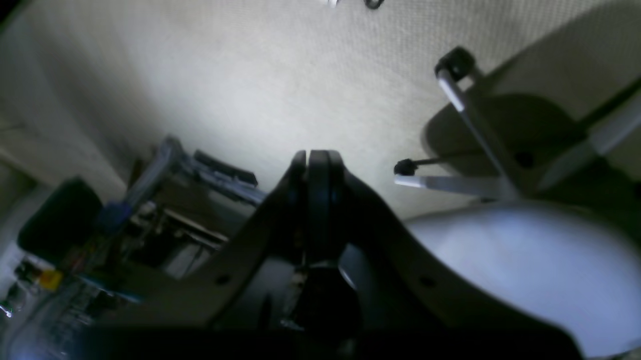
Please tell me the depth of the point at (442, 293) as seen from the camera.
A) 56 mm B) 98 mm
A) 56 mm
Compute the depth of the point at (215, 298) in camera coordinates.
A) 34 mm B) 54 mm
B) 54 mm
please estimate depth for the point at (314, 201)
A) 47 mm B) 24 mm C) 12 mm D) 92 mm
D) 92 mm
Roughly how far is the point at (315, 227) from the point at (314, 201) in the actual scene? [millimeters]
9 mm
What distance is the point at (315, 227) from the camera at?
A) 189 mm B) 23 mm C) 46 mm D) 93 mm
D) 93 mm
